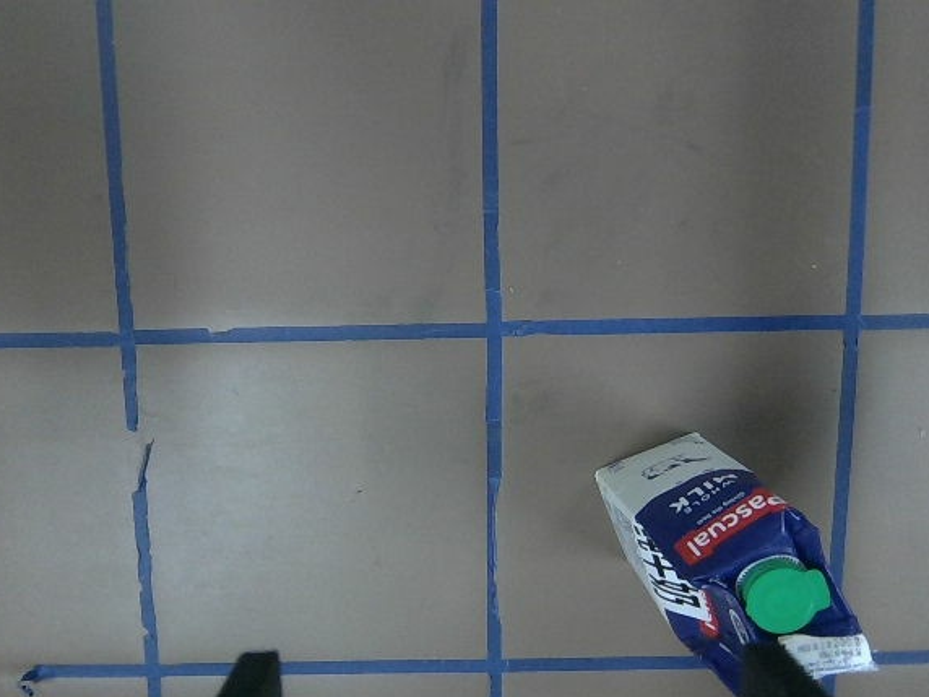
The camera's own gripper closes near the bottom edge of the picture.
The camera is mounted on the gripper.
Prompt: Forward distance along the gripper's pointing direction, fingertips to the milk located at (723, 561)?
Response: 17.4 cm.

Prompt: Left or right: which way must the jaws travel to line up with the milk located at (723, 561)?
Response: Right.

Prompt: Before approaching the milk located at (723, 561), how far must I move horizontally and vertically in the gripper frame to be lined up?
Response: Right: 11.0 cm, down: 3.5 cm.

